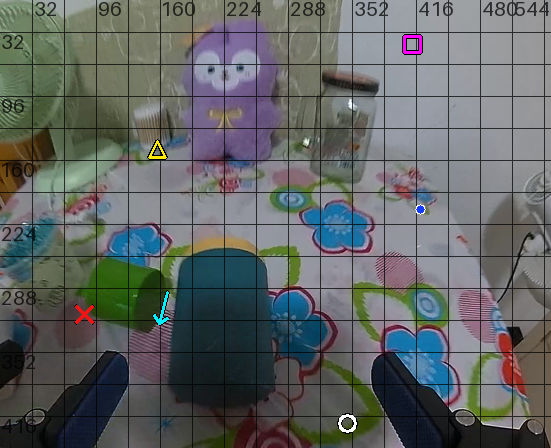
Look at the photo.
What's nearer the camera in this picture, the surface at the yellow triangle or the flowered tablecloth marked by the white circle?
The flowered tablecloth marked by the white circle

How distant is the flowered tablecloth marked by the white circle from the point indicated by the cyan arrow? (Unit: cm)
16.3 centimetres

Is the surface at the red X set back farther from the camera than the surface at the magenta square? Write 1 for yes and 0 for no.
0

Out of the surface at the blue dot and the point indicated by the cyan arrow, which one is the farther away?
The surface at the blue dot

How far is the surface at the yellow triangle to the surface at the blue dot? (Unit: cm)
42.6 centimetres

